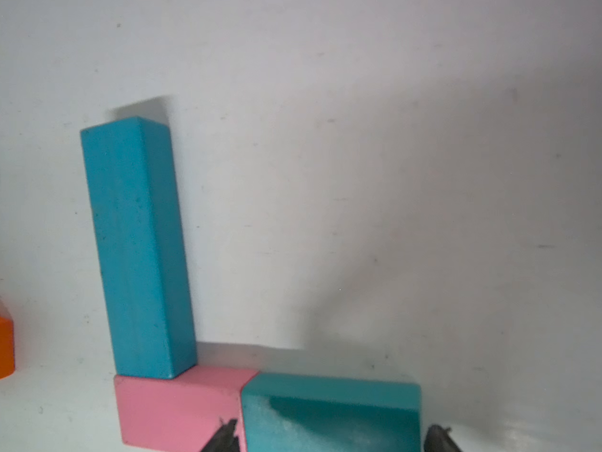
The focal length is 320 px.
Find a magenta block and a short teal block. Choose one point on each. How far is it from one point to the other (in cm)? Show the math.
Magenta block: pixel (170, 412), depth ≈ 12.1 cm
Short teal block: pixel (329, 430), depth ≈ 10.4 cm
Offset across the image ≈ 6.0 cm
Depth offset = 12.1 − 10.4 = 1.7 cm
Straight-line distance = √(offset across the image² + depth offset²) = √(6.0² + 1.7²) = 6.2 cm
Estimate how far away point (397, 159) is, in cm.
9.9
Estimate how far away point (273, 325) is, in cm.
11.8
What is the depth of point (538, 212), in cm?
9.0
